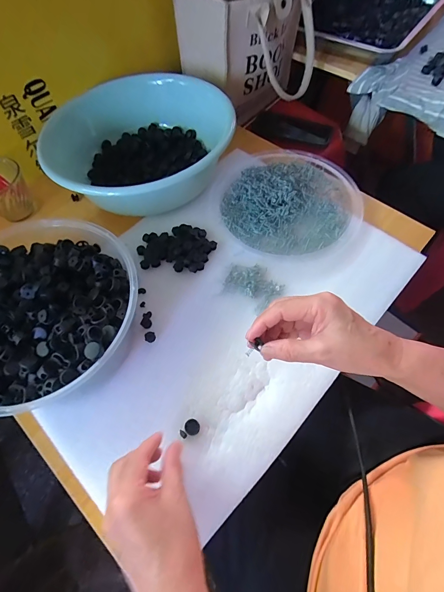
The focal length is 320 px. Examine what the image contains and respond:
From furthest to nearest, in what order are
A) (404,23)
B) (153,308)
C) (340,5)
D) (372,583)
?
(340,5) > (404,23) > (153,308) > (372,583)

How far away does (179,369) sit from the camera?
425mm

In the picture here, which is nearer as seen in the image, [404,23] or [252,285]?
[252,285]

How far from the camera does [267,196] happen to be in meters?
0.524

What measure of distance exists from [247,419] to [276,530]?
13.2cm

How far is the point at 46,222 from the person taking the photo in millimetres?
432

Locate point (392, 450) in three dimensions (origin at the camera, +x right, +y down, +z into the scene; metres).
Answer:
(0.213, 0.194, 0.399)

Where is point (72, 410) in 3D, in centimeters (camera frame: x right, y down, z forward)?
(-18.3, 14.1, 39.2)

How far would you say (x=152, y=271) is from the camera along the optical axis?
49.5 centimetres

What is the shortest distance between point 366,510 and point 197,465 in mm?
188

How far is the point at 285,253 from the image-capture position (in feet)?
1.601

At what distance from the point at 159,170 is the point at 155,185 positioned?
0.140m

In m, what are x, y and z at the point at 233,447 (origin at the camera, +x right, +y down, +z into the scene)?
(0.014, 0.181, 0.379)

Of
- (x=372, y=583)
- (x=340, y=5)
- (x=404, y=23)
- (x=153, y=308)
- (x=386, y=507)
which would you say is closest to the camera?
(x=372, y=583)

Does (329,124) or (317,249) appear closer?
(317,249)

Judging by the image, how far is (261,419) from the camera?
1.298 feet

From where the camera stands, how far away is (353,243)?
494 millimetres

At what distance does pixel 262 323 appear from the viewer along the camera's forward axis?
0.316m

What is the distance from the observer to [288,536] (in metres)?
0.376

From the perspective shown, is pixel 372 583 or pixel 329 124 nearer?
pixel 372 583

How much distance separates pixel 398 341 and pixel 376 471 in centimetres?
18.3

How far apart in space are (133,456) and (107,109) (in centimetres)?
59.1

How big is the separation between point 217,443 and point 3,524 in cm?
43.1
